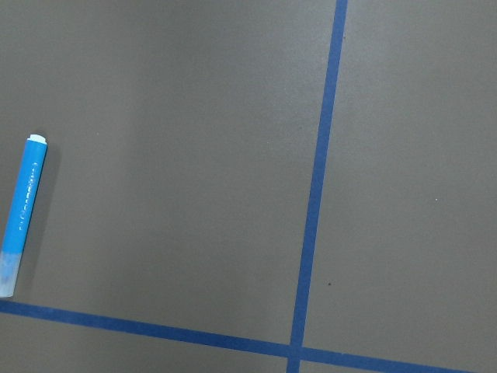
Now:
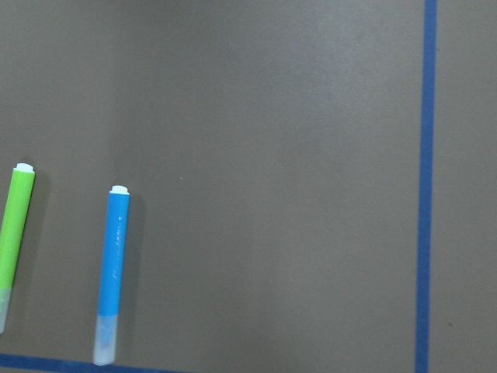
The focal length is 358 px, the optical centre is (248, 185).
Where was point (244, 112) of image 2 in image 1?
[161, 79]
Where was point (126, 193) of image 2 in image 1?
[44, 142]
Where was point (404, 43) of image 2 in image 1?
[310, 33]
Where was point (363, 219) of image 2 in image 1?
[259, 183]
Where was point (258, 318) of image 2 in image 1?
[153, 266]
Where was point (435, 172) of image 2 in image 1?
[327, 147]
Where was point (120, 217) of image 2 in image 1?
[35, 163]
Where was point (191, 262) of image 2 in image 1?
[97, 210]
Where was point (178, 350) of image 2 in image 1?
[74, 291]
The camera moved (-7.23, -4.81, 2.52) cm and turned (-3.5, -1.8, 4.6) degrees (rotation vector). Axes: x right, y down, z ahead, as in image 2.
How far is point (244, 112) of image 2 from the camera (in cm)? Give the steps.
Same point in image 1: (161, 79)
Lens distortion: small
With the camera's turn undone = (161, 79) rotated by (3.5, 1.8, -4.6) degrees = (162, 63)
Parallax in x = 162 − 244 = -82 px
Pixels from centre = 162 − 248 = -86 px
Depth = (focal length × move right − pixels from centre × move ahead) / parallax = (358 × (-7.23) − (-86) × 2.52) / (-82) = (-2588.34 − (-216.72)) / (-82) = -2371.62 / (-82) = 28.9 cm
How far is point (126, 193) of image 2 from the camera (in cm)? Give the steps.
Same point in image 1: (44, 142)
Lens distortion: small
With the camera's turn undone = (44, 142) rotated by (3.5, 1.8, -4.6) degrees = (54, 137)
Parallax in x = 54 − 126 = -72 px
Pixels from centre = 54 − 248 = -194 px
Depth = (focal length × move right − pixels from centre × move ahead) / parallax = (358 × (-7.23) − (-194) × 2.52) / (-72) = (-2588.34 − (-488.88)) / (-72) = -2099.46 / (-72) = 29.2 cm
